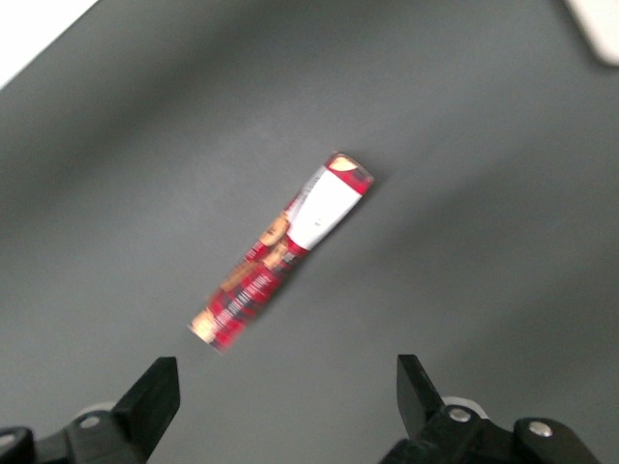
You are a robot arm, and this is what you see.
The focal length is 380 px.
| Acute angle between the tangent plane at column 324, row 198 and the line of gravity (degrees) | 77 |
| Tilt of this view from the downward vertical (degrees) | 9 |
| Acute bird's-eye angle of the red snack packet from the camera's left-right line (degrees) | 50 |
